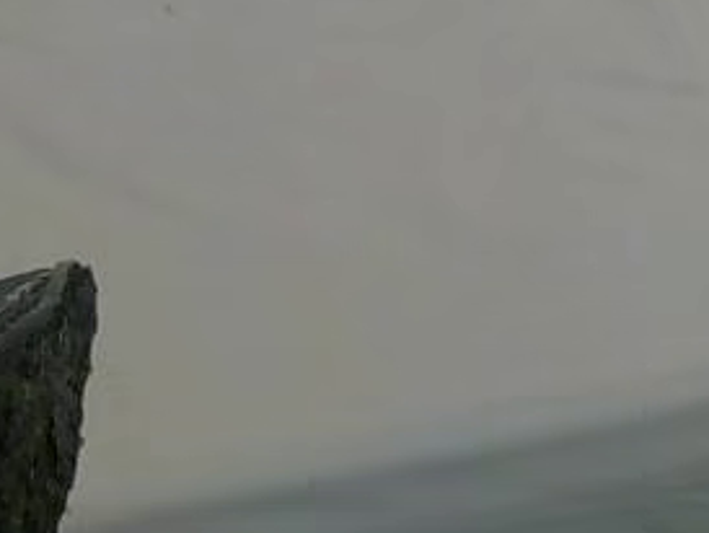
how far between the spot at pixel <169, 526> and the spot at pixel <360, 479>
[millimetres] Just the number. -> 68
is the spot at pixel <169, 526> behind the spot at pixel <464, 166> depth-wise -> no
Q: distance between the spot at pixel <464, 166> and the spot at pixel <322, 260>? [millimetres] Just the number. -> 71
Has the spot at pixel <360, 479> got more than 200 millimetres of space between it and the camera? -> yes
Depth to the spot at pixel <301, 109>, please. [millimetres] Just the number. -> 430
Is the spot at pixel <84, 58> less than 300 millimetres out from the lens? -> no
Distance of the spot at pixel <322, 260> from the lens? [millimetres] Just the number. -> 399
